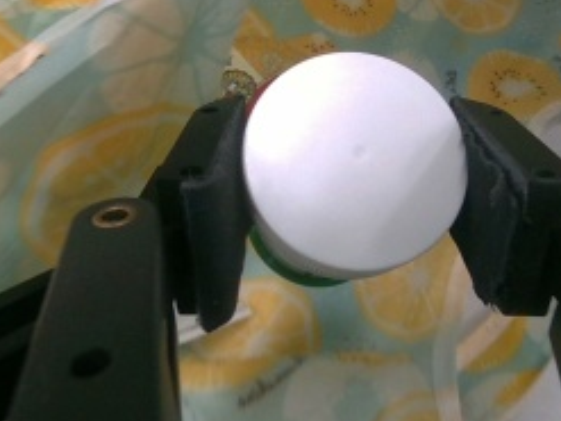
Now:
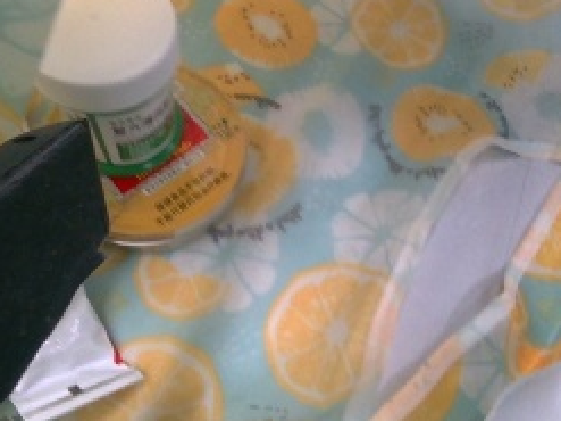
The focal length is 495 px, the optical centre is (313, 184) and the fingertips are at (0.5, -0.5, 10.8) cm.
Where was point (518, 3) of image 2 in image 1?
out of view
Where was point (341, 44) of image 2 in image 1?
[419, 11]
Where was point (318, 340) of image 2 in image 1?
[402, 285]
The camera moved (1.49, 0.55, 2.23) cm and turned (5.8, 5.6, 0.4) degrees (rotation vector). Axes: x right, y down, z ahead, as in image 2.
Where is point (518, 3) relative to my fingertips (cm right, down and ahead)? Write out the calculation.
In image 1: out of view, so can't triangulate
Depth: about 24.2 cm
Right of the camera = (x - centre x) * depth / focal length = (518 - 313) * 24.2 / 495 = 10.0 cm
Down from the camera = (y - centre y) * depth / focal length = (3 - 184) * 24.2 / 495 = -8.8 cm
From the fingertips = (right, down, depth) - fingertips = (10.0, -8.8, 24.2) - (0.5, -0.5, 10.8) = (9.5, -8.3, 13.4) cm
Is that point where the fingertips would close? no
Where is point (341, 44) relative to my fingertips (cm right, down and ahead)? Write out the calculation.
In image 1: (419, 11)
Lens distortion: small
With the camera's turn undone = (419, 11) rotated by (-5.8, -5.6, -0.4) degrees = (366, 67)
Parallax in x = 366 - 341 = 25 px
Pixels from centre = 366 - 313 = 53 px
Depth = (focal length * move right - pixels from centre * move ahead) / parallax = (495 * 1.49 - 53 * 2.23) / 25 = (737.55 - 118.19) / 25 = 619.36 / 25 = 24.8 cm
Right of the camera = (x - centre x) * depth / focal length = (341 - 313) * 24.8 / 495 = 1.4 cm
Down from the camera = (y - centre y) * depth / focal length = (44 - 184) * 24.8 / 495 = -7.0 cm
From the fingertips = (right, down, depth) - fingertips = (1.4, -7.0, 24.8) - (0.5, -0.5, 10.8) = (0.9, -6.5, 14.0) cm
Is that point where the fingertips would close? no
